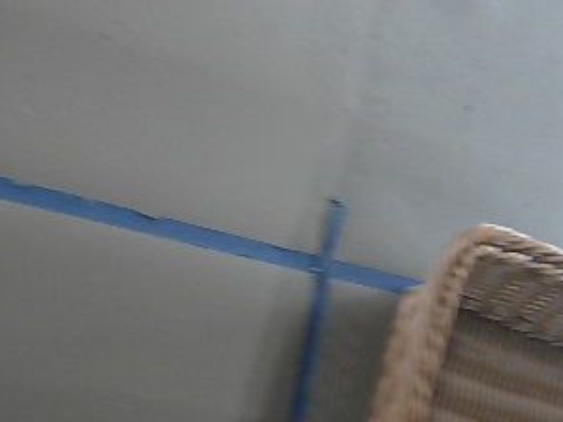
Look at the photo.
Prompt: Tell me how far into the scene the point at column 358, row 228 sits, measured from the camera.
Response: Roughly 46.9 cm.

Prompt: depth of the point at column 51, row 4
Response: Roughly 39.2 cm.

Prompt: Depth reading at the point at column 64, row 144?
Response: Roughly 39.1 cm.

Prompt: Tell me the distance from the viewpoint to the point at column 533, row 253.
Response: Roughly 44.3 cm.

Prompt: Depth to the point at column 112, row 189, please.
Response: Roughly 40.1 cm.

